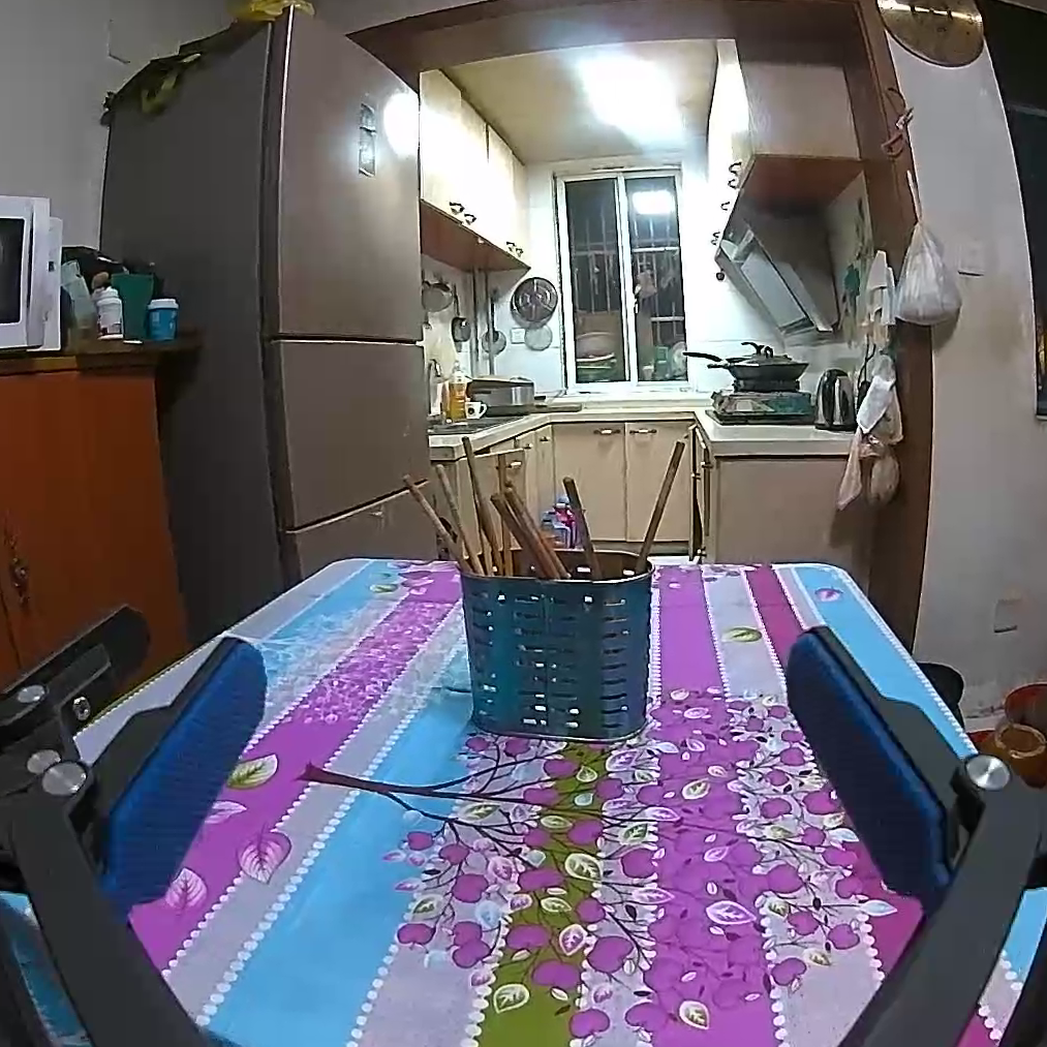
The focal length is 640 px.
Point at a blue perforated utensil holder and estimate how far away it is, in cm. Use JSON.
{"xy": [560, 652], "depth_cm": 46.5}
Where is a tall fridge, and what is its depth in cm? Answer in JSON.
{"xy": [273, 199], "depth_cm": 102.4}
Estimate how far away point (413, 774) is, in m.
0.436
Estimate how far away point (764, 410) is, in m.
2.304
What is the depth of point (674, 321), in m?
3.772
